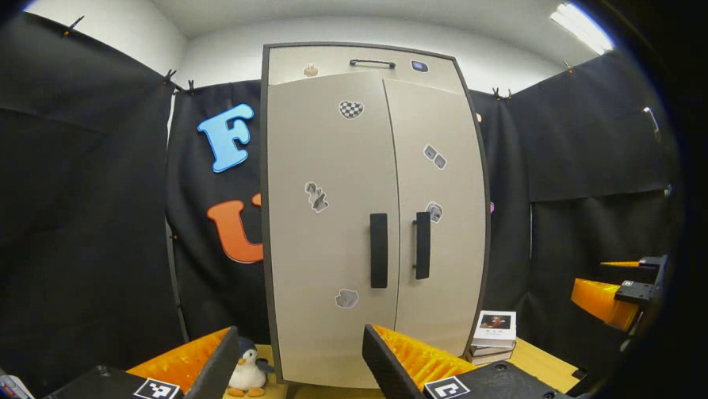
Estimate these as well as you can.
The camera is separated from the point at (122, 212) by 0.636 m.
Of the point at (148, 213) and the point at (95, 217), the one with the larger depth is the point at (148, 213).
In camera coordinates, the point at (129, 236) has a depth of 0.658 m.
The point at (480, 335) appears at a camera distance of 0.660 m.
